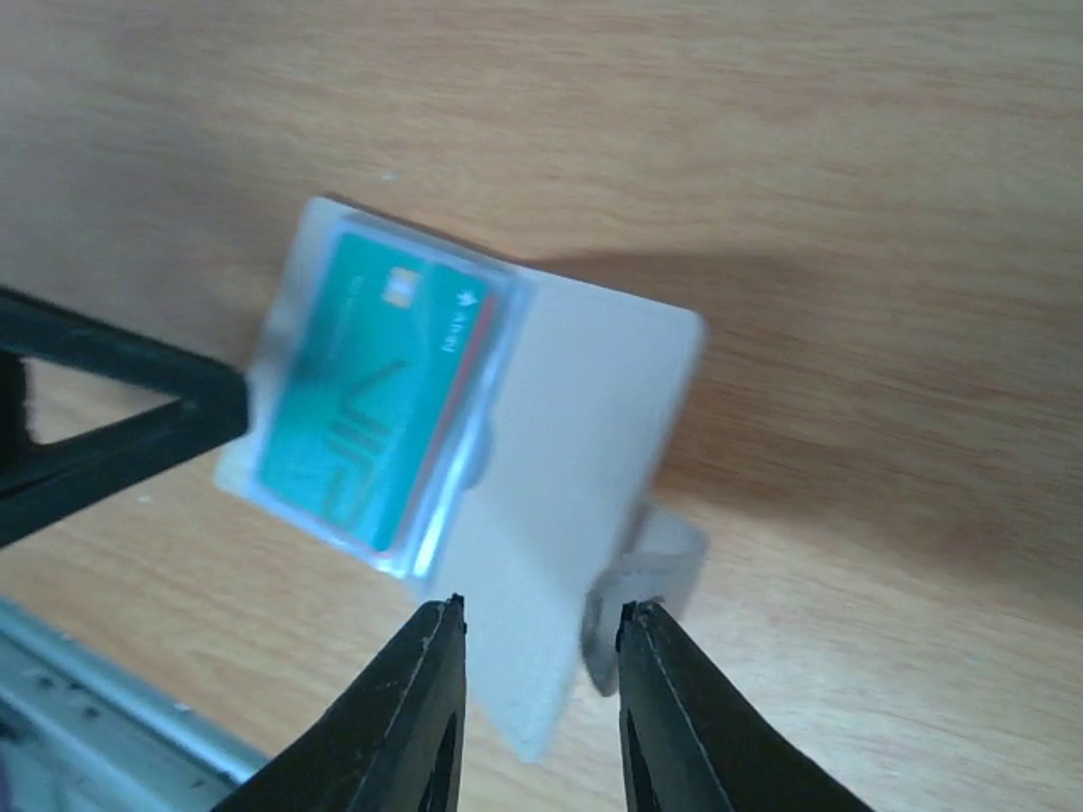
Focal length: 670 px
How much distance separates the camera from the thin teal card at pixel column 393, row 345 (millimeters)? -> It's roughly 199 millimetres from the lens.
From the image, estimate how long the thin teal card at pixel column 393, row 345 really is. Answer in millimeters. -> Around 89 millimetres, longest side.
